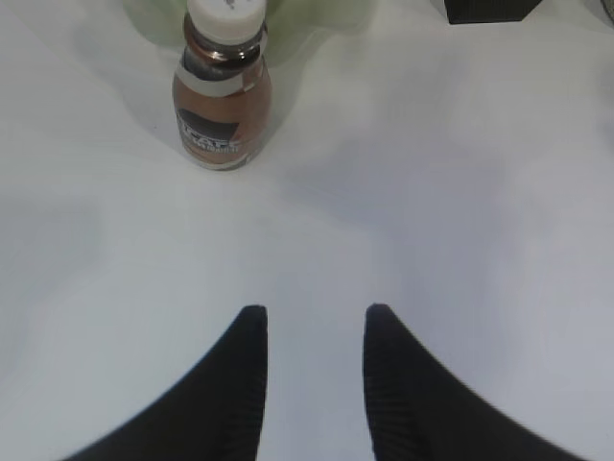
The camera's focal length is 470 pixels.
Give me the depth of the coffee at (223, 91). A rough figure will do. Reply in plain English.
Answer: Measured from the camera, the coffee at (223, 91) is 24 centimetres away.
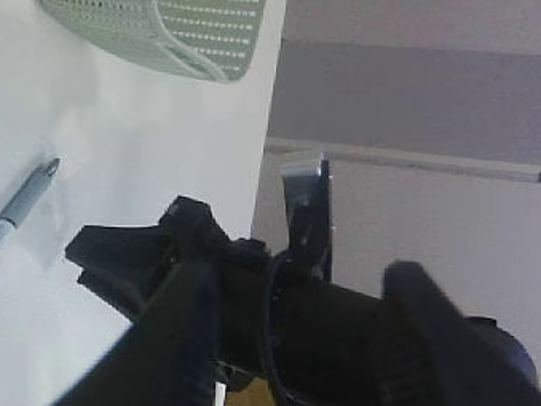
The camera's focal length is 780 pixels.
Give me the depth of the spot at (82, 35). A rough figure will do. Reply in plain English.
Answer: Measured from the camera, the spot at (82, 35) is 50 centimetres away.
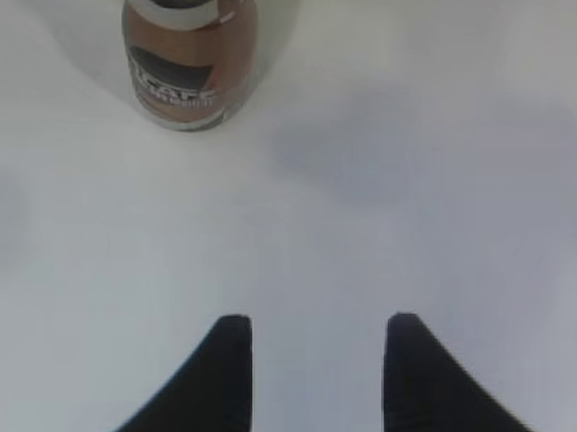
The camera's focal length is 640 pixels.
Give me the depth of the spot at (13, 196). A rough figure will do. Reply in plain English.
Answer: Measured from the camera, the spot at (13, 196) is 33 centimetres away.
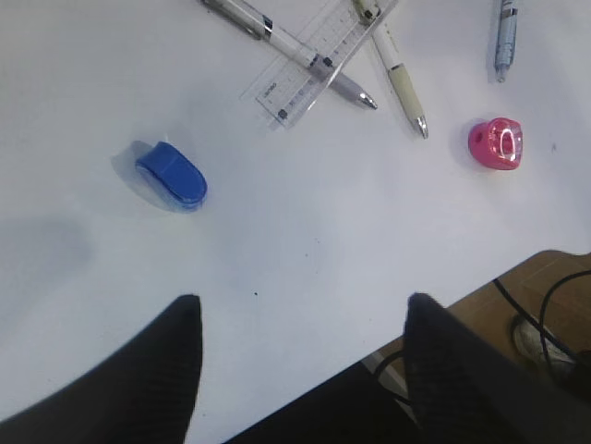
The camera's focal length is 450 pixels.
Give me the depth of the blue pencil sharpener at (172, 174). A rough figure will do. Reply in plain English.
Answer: Measured from the camera, the blue pencil sharpener at (172, 174) is 23 centimetres away.
